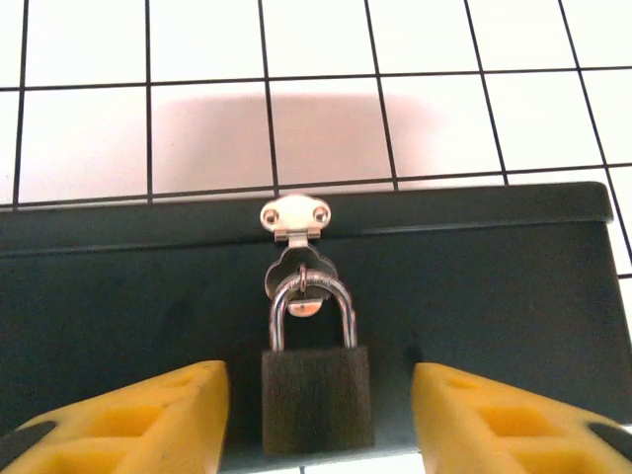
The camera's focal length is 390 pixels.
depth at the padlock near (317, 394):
0.09 meters.
